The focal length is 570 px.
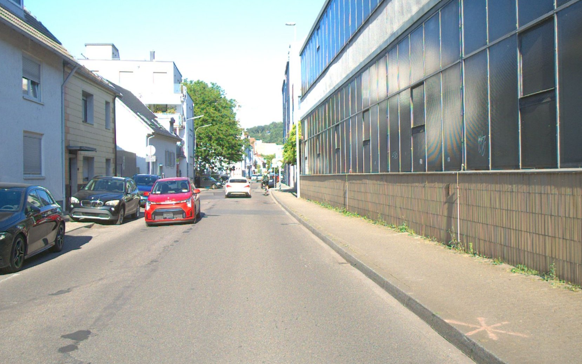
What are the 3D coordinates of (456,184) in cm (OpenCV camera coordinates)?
(303, 5, 1036)

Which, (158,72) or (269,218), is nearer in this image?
(269,218)

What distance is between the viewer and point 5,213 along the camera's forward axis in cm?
978

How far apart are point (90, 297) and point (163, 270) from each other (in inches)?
85.5

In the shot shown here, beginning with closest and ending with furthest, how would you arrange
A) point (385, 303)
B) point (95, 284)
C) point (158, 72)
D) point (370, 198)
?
point (385, 303), point (95, 284), point (370, 198), point (158, 72)

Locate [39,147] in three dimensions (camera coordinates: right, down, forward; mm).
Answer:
(-9679, -1252, 21627)

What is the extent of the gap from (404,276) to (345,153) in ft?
44.2

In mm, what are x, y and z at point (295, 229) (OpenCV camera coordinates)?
(127, 1346, 17047)

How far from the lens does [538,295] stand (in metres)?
6.34

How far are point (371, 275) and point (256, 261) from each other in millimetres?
2310

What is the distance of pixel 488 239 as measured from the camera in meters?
9.13

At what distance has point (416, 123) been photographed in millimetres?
12910

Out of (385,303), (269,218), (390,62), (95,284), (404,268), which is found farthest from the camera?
(269,218)

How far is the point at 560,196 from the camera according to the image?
709cm

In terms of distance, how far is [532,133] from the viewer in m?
7.99

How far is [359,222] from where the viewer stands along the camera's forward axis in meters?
16.5

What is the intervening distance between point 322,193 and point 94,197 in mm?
10825

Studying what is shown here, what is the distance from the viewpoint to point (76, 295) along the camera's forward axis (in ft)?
23.4

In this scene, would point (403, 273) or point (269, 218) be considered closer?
point (403, 273)

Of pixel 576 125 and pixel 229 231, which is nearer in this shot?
pixel 576 125

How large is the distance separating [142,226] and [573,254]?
46.3ft

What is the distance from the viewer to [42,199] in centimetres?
1141

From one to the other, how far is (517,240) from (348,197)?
12168 mm
